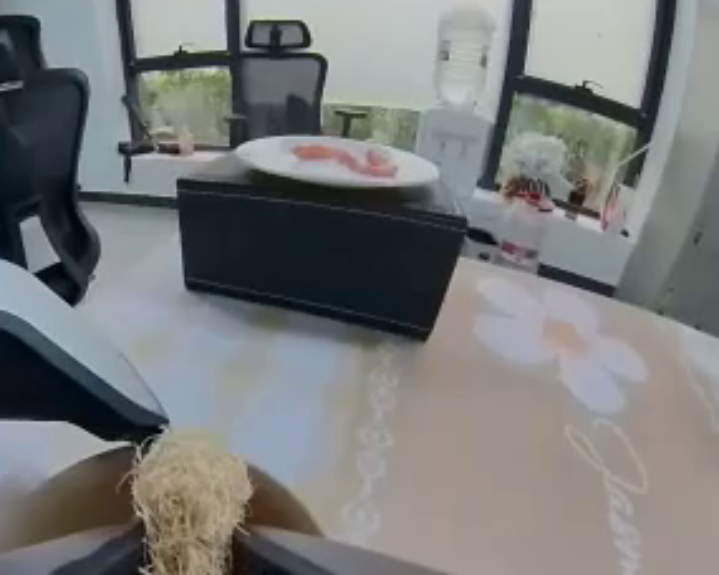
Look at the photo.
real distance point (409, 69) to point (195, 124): 1.48 m
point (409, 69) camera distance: 2.24 m
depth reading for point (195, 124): 2.53 m
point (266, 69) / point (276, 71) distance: 0.06 m
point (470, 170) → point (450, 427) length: 1.92 m
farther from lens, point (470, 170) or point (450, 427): point (470, 170)
